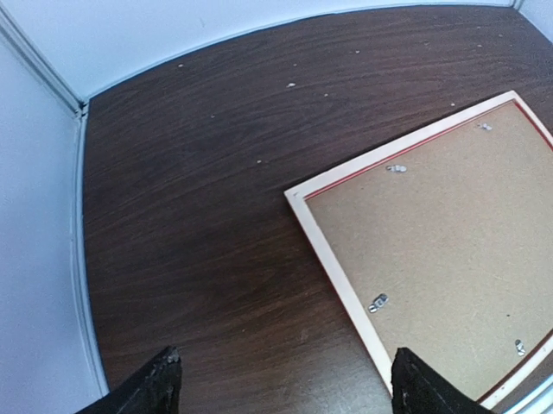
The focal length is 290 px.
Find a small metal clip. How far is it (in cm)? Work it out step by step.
Pixel: (378, 302)
Edges: (369, 312), (386, 295)
Size in pixels = √((386 - 369)² + (312 - 295)²) = 24 px
Physical size ≈ 2.4 cm
Depth = focal length · physical size / size in pixels = 290 · 2.4 / 24 = 29.0 cm
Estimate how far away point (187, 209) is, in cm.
35.0
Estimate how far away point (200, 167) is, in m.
0.370
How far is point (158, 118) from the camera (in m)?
0.412
